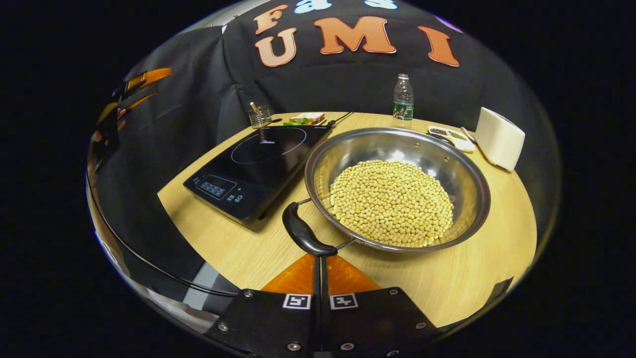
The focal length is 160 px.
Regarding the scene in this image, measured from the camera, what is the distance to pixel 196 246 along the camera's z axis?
0.205 m

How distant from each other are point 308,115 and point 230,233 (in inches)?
18.20

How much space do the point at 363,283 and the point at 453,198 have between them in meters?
0.218

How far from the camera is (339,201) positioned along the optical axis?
226mm

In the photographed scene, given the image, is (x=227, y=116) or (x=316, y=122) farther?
(x=227, y=116)

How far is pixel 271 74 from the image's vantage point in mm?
668

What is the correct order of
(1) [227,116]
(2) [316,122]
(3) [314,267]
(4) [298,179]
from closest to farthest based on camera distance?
(3) [314,267] → (4) [298,179] → (2) [316,122] → (1) [227,116]

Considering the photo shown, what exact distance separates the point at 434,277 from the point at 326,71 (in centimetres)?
87.4

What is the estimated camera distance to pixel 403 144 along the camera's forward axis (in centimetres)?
26.7

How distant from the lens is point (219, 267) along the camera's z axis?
175mm

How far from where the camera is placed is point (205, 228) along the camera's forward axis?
0.237 metres

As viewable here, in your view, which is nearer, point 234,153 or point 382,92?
point 234,153

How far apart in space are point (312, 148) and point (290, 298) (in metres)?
0.289

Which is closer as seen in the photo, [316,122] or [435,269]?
[435,269]

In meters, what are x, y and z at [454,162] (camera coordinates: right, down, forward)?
(0.228, -0.036, 0.202)

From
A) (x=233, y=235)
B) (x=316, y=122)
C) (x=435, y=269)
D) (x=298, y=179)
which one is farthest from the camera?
(x=316, y=122)

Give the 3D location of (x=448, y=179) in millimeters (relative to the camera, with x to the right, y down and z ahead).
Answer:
(218, -3, 214)

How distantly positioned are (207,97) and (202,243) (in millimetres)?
1018

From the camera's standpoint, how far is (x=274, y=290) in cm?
7.4

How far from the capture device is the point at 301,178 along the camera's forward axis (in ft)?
1.013

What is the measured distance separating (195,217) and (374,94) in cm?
82.8

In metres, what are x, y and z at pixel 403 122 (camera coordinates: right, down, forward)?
(0.236, -0.194, 0.396)

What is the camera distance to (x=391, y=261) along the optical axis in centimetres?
16.6
